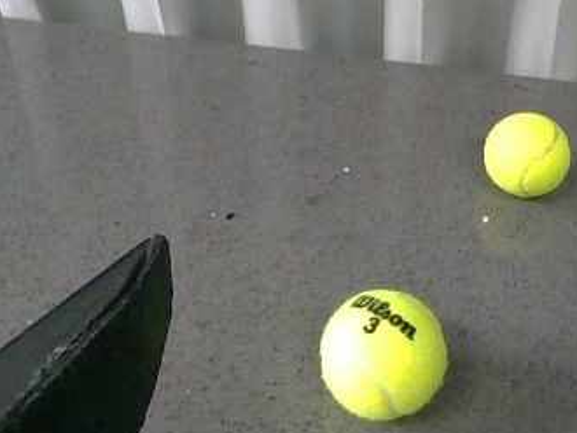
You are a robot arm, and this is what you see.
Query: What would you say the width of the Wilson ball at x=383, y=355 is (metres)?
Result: ~0.067 m.
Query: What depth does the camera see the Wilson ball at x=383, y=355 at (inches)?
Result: ~13.8 in.
